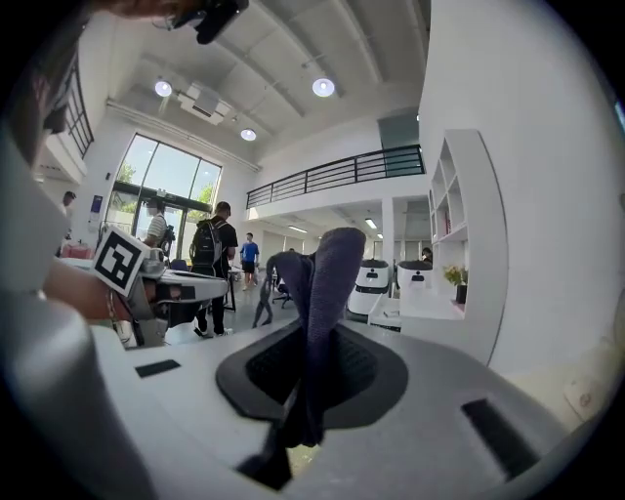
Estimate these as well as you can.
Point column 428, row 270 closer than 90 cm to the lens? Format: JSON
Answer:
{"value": false}
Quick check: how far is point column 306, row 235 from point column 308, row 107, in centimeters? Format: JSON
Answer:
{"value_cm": 530}
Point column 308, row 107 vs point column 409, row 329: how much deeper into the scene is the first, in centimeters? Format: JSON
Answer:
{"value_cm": 333}
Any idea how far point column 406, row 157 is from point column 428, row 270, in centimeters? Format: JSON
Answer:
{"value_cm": 257}
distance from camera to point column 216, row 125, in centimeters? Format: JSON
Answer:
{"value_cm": 397}
